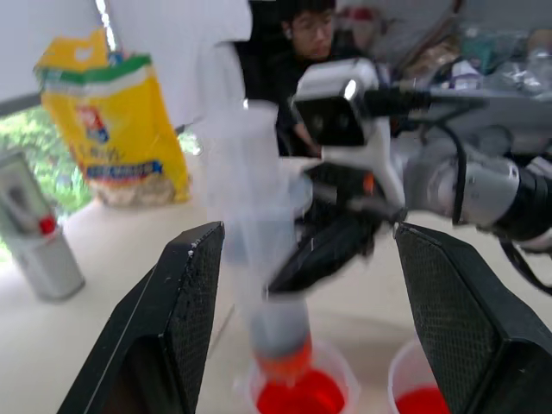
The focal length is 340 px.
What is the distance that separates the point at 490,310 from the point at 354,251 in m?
0.12

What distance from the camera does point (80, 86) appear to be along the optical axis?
51.5cm

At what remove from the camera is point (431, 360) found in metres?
0.08

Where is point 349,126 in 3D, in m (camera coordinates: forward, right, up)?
(0.201, 0.045, 0.048)

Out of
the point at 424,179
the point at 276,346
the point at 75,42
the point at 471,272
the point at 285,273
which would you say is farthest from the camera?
the point at 75,42

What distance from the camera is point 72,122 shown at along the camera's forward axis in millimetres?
546

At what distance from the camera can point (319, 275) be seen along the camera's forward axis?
0.16m

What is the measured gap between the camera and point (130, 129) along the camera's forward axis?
539 mm

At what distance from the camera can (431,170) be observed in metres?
0.25

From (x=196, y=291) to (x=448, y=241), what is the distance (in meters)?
0.06

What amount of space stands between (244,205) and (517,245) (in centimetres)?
25.9

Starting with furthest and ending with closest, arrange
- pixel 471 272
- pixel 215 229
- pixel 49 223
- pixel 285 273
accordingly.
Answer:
pixel 49 223, pixel 285 273, pixel 215 229, pixel 471 272

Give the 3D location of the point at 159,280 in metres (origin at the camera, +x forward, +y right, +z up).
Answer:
(0.069, -0.023, -0.015)

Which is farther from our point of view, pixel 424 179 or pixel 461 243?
pixel 424 179

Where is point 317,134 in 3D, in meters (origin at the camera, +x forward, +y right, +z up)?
(0.219, 0.029, 0.048)

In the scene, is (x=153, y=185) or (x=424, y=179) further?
(x=153, y=185)

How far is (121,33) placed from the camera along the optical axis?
3.142 feet

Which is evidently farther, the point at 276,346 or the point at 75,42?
the point at 75,42

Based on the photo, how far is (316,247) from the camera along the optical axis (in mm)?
166

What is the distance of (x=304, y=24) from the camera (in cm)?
101.8

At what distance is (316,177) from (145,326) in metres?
0.17

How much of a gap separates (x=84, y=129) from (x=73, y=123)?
25 mm

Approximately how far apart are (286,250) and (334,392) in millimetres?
155
